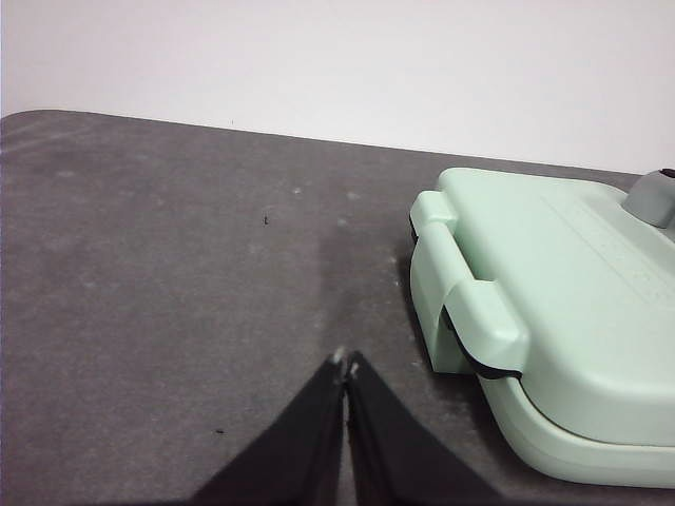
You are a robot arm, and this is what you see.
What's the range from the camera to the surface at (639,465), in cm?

21.3

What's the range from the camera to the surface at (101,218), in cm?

42.4

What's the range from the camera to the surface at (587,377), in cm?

19.9

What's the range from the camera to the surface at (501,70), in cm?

67.8

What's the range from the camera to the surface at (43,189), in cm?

45.7

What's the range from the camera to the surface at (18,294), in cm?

32.2

